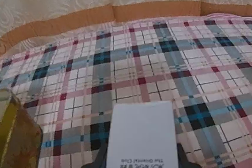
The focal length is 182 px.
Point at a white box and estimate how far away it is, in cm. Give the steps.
Pixel: (141, 161)
Edges: (105, 164), (178, 161)
Apparent size = √((178 - 105)² + (164 - 161)²) = 73 px
True size ≈ 4.0 cm
Distance from the camera = focal length × true size / apparent size = 182 × 4.0 / 73 = 10.0 cm
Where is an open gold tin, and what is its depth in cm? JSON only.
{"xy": [9, 154], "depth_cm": 9.3}
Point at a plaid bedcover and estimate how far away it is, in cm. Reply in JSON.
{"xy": [235, 77], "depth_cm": 17.9}
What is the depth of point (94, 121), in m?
0.155
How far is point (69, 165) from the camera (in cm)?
12.9
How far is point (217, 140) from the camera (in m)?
0.134
